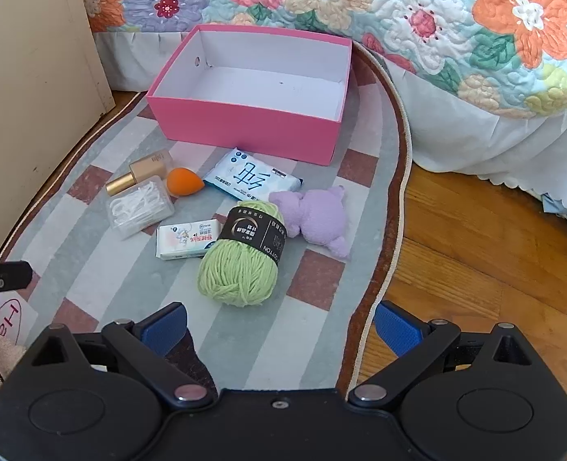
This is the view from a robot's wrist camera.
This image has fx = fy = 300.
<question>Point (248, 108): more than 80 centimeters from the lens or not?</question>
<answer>no</answer>
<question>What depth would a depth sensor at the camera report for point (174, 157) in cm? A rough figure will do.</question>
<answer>45 centimeters</answer>
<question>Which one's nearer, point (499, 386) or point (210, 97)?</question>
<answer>point (499, 386)</answer>
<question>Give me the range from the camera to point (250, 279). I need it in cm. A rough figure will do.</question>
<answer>30 centimeters</answer>
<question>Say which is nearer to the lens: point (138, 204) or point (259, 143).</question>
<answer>point (138, 204)</answer>
